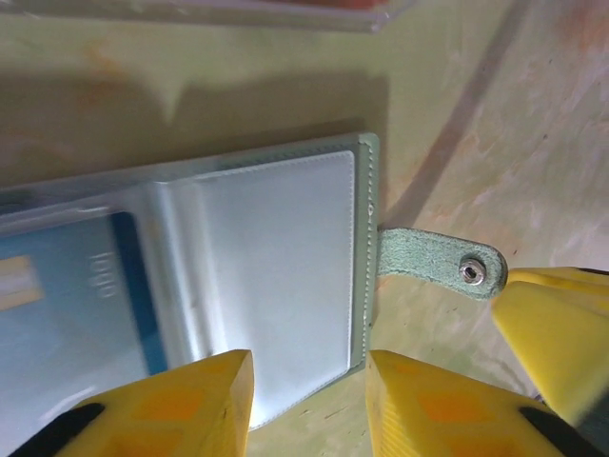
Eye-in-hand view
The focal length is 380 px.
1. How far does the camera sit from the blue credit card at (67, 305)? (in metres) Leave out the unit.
0.086
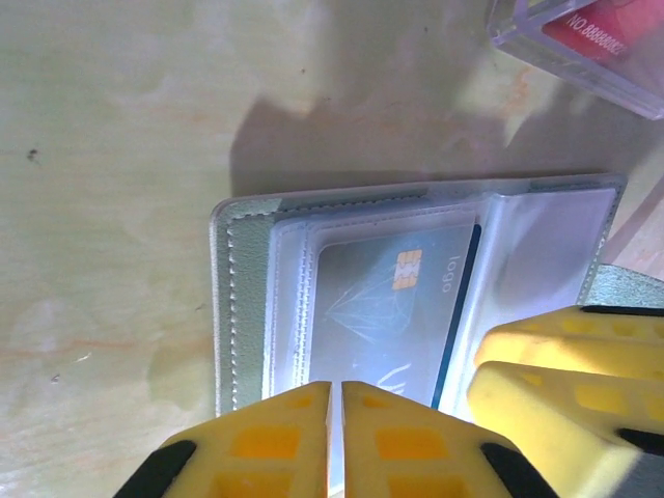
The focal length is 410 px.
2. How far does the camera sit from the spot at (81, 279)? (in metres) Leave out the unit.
0.078
